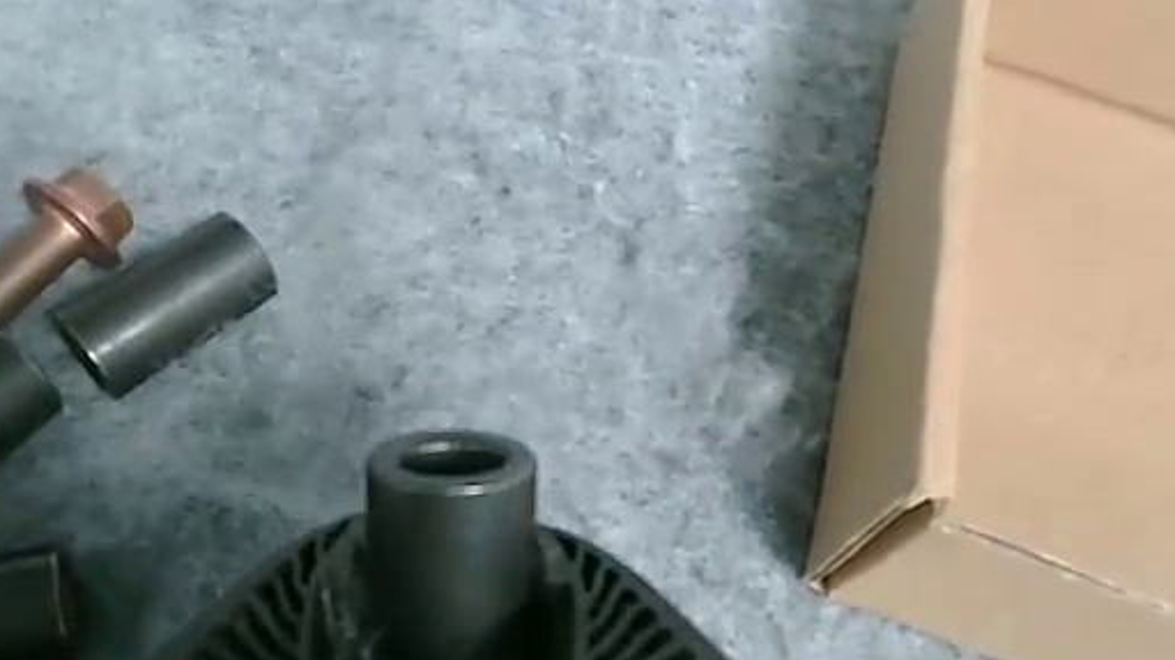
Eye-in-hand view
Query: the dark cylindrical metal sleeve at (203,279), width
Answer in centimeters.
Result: 1.7 centimeters or so.
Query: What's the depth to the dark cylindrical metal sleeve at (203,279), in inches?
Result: Around 6.9 inches.
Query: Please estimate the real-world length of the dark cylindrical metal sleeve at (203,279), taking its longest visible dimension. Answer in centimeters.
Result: 3.4 centimeters.
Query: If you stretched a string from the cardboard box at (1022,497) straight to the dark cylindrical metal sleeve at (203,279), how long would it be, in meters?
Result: I'd say 0.152 meters.
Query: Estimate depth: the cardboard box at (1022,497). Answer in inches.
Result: Its depth is about 7.5 inches.
